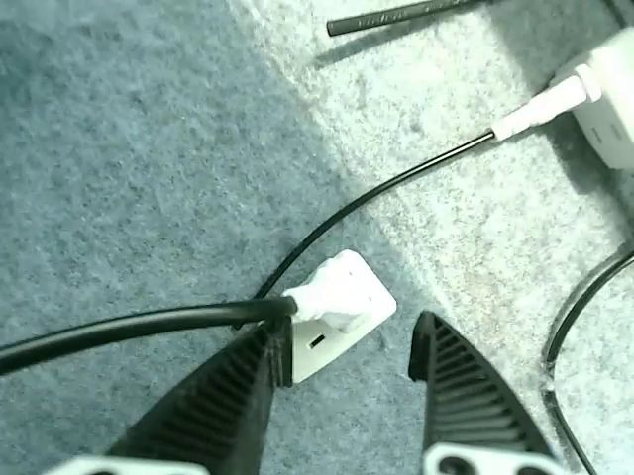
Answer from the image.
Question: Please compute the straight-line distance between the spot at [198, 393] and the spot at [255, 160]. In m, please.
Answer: 0.105 m

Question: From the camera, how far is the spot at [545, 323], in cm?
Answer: 20.3 cm

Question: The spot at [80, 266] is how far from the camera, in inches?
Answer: 6.8 in

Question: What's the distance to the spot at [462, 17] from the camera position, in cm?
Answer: 17.9 cm

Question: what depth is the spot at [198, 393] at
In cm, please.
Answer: 9.3 cm

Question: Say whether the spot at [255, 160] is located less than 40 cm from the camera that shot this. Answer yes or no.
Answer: Yes

